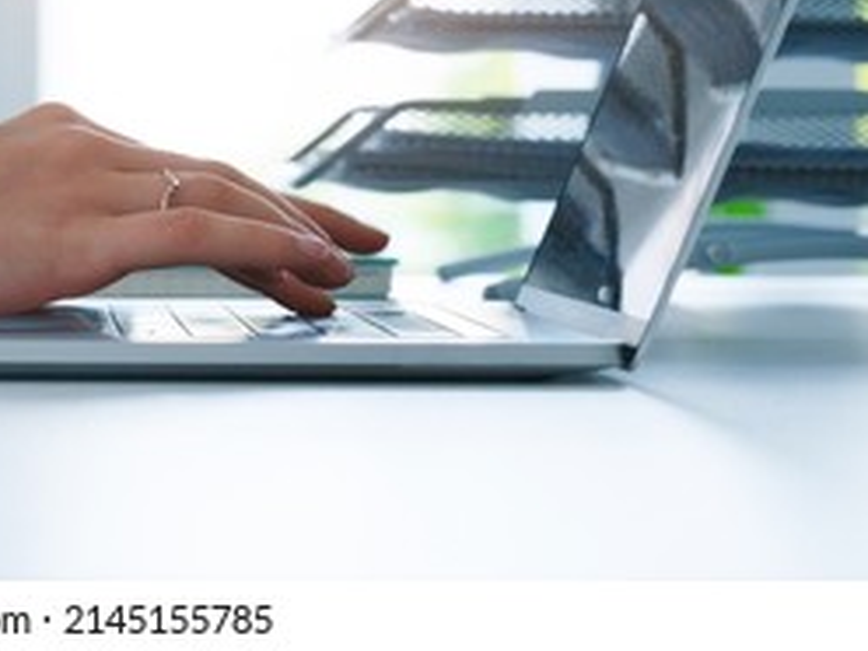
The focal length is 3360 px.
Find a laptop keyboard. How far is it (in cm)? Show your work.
Position in the image: (271, 323)
Edge pixels: (113, 320), (460, 334)
Apparent size = √((460 − 113)² + (334 − 320)²) = 347 px
True size ≈ 9.8 cm
Distance from the camera = focal length × true size ÷ apparent size = 3360 × 9.8 ÷ 347 = 94.9 cm
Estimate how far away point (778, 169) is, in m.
1.113
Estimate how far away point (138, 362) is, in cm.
85.8
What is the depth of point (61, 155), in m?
0.947
